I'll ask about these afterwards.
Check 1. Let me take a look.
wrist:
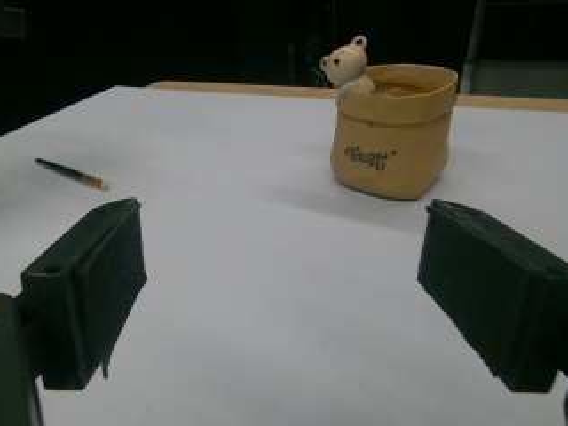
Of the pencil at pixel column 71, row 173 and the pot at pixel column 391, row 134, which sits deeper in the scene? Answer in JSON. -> {"value": "pencil"}
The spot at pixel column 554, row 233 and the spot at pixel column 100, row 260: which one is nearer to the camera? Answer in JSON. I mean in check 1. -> {"value": "spot at pixel column 100, row 260"}
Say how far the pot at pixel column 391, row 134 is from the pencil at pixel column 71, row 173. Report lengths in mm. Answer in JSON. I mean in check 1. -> {"value_mm": 310}
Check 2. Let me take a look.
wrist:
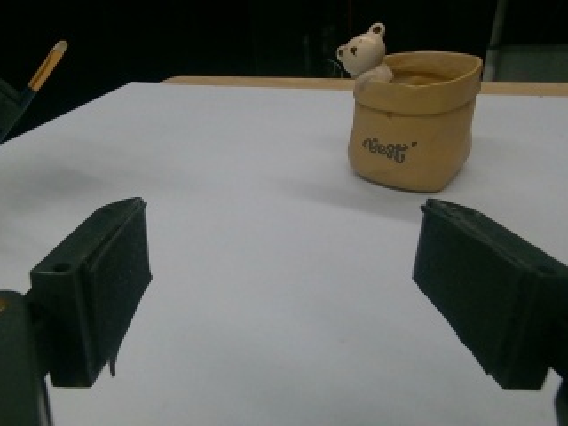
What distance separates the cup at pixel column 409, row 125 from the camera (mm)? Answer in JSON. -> {"value_mm": 248}
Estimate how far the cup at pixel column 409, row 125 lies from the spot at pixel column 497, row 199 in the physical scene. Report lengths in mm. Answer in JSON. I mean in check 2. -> {"value_mm": 77}
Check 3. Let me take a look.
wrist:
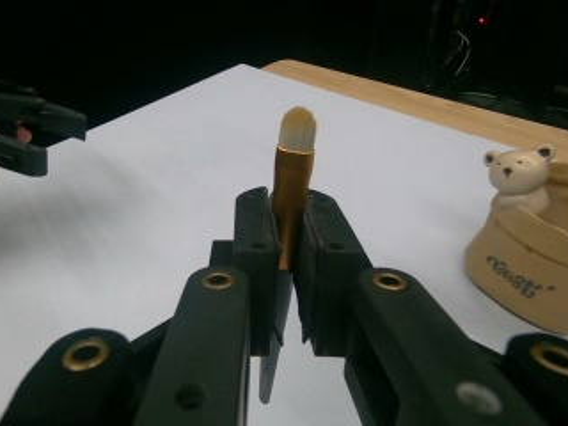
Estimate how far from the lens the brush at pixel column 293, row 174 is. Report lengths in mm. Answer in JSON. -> {"value_mm": 93}
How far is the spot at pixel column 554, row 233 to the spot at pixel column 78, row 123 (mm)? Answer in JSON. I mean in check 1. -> {"value_mm": 539}
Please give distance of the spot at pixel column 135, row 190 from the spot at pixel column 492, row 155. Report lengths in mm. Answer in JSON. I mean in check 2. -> {"value_mm": 296}
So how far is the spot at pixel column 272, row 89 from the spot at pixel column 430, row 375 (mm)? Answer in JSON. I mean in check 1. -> {"value_mm": 516}
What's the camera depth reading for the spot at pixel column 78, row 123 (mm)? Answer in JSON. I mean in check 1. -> {"value_mm": 513}
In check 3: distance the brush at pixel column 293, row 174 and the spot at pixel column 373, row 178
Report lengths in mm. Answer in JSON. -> {"value_mm": 306}
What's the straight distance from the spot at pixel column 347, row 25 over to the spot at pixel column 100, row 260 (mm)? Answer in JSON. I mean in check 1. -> {"value_mm": 1956}
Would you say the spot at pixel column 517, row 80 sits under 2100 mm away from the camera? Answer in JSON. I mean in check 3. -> {"value": true}
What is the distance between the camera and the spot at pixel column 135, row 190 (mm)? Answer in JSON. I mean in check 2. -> {"value_mm": 341}
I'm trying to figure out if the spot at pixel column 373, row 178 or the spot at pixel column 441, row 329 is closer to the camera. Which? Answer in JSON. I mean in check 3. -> {"value": "spot at pixel column 441, row 329"}
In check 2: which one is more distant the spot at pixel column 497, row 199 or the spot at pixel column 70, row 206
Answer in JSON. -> {"value": "spot at pixel column 70, row 206"}
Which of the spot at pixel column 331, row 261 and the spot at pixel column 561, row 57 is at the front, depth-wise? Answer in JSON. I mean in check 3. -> {"value": "spot at pixel column 331, row 261"}
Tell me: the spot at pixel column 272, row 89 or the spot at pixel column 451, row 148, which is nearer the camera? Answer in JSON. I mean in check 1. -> {"value": "spot at pixel column 451, row 148"}
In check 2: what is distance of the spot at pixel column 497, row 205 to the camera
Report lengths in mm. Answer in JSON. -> {"value_mm": 256}
